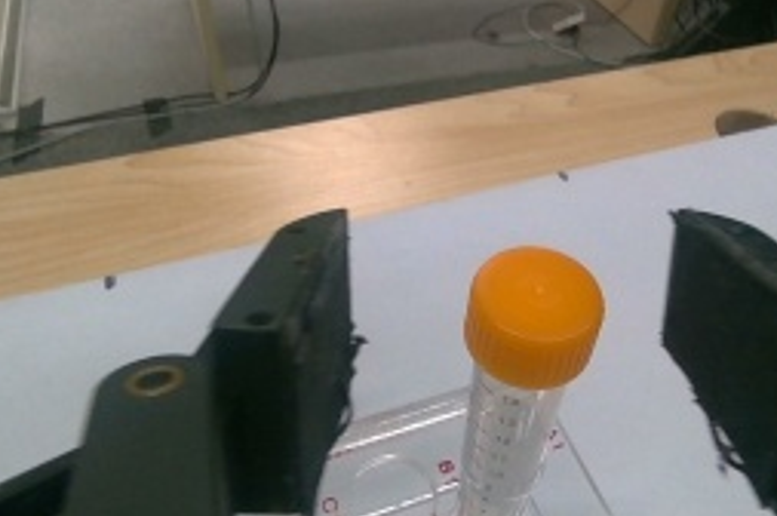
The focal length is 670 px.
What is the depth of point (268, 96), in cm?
155.9
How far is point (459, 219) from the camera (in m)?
0.290
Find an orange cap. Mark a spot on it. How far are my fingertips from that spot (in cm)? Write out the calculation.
Where the fingertips would meet: at (500, 263), depth ≈ 11.2 cm
Orange cap: at (535, 317), depth ≈ 9.9 cm
Ahead = object depth - fingertip depth = 9.9 - 11.2 = -1.3 cm
Right of the fingertips ≈ 0.4 cm
Down from the fingertips ≈ 0.8 cm
Straight-line distance = sqrt(ahead^2 + right^2 + down^2) = sqrt((-1.3)^2 + 0.4^2 + 0.8^2) = 1.6 cm
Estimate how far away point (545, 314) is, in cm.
10.0
